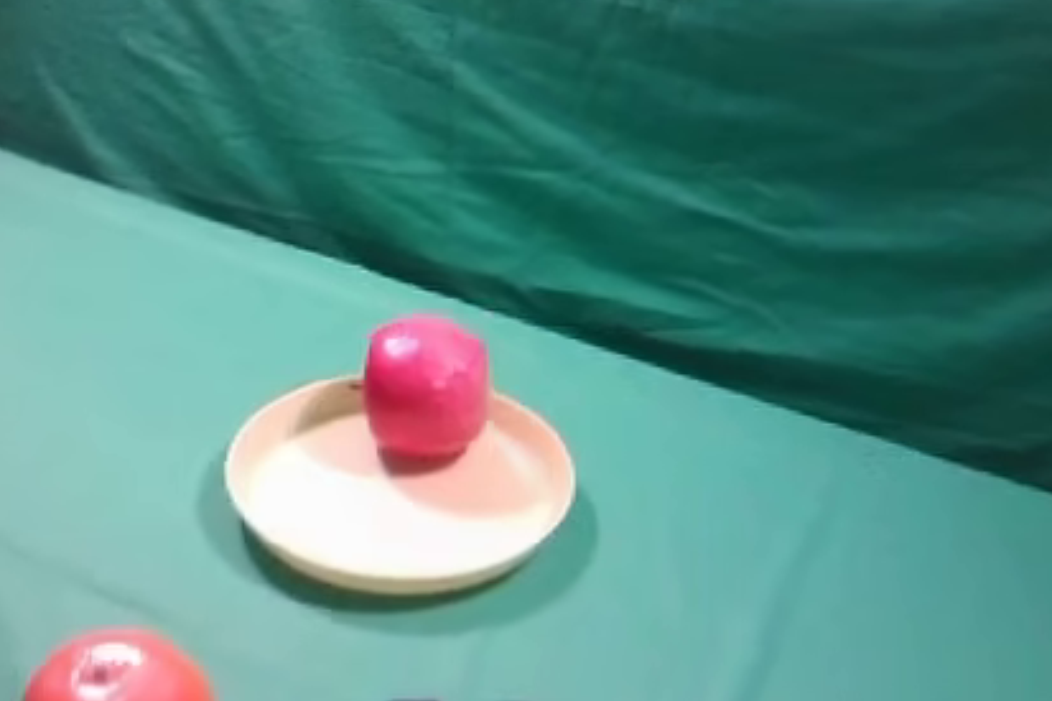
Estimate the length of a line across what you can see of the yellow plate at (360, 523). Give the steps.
True size ≈ 17.9 cm
Edges: (228, 470), (568, 507)
Apparent size = √((568 − 228)² + (507 − 470)²) = 342 px
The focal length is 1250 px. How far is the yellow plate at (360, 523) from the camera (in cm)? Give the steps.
Depth = focal length × true size ÷ apparent size = 1250 × 17.9 ÷ 342 = 65.4 cm
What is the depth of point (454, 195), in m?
0.853
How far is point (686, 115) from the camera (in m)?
0.747
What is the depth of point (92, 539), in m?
0.635
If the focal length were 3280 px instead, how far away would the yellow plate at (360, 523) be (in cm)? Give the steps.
Depth = focal length × true size ÷ apparent size = 3280 × 17.9 ÷ 342 = 171.7 cm
